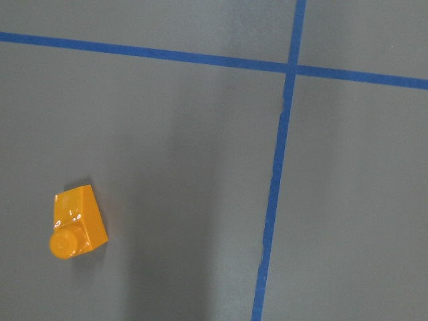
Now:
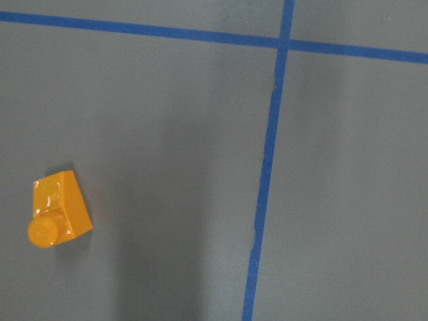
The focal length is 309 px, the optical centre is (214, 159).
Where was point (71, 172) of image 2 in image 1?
[89, 186]
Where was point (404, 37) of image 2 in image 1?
[405, 64]
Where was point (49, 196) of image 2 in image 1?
[68, 210]
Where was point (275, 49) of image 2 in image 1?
[284, 74]
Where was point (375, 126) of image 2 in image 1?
[378, 147]
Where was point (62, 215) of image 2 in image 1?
[81, 227]
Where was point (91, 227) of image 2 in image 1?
[106, 239]
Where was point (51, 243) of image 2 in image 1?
[71, 255]
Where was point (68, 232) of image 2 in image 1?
[87, 244]
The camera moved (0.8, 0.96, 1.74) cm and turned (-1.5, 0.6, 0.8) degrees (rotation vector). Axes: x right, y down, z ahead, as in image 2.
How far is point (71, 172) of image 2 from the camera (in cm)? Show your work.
Same point in image 1: (89, 186)
Lens distortion: small
Without the rotation = (89, 186) rotated by (1.5, -0.6, -0.8) degrees = (86, 180)
Disparity in x = 86 - 71 = 15 px
Pixels from centre = 86 - 214 = -128 px
Depth = (focal length × move right - pixels from centre × move ahead) / disparity = (309 × 0.8 - (-128) × 1.74) / 15 = (247.2 - (-222.72)) / 15 = 469.92 / 15 = 31.3 cm
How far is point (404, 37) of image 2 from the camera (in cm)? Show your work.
Same point in image 1: (405, 64)
Lens distortion: small
Without the rotation = (405, 64) rotated by (1.5, -0.6, -0.8) degrees = (401, 53)
Disparity in y = 53 - 37 = 16 px
Pixels from centre = 53 - 159 = -106 px
Depth = (focal length × move down - pixels from centre × move ahead) / disparity = (309 × 0.96 - (-106) × 1.74) / 16 = (296.64 - (-184.44)) / 16 = 481.08 / 16 = 30.1 cm
